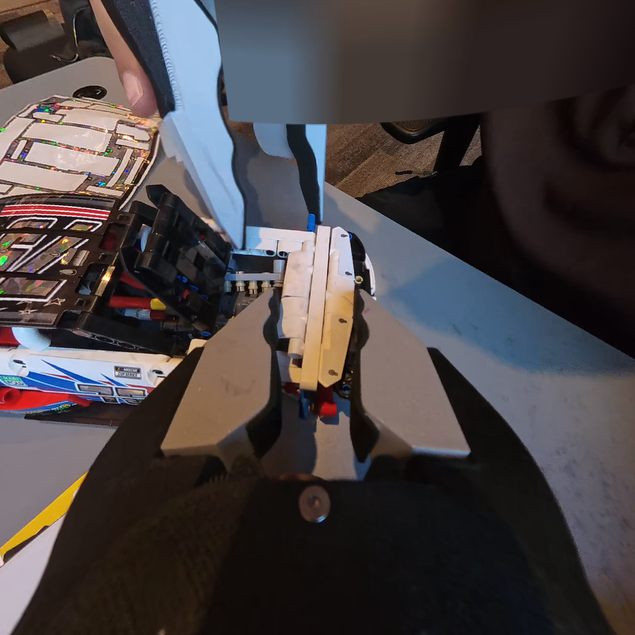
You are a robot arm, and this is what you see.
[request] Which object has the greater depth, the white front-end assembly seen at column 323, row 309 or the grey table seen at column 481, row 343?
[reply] the grey table
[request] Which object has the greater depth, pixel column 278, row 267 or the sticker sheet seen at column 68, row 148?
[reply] the sticker sheet seen at column 68, row 148
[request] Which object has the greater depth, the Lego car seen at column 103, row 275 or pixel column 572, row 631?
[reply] the Lego car seen at column 103, row 275
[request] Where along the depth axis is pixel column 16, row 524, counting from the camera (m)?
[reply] 0.133 meters
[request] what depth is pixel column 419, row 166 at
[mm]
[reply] 1313 millimeters
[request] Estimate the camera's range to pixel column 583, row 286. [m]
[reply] 0.191 meters
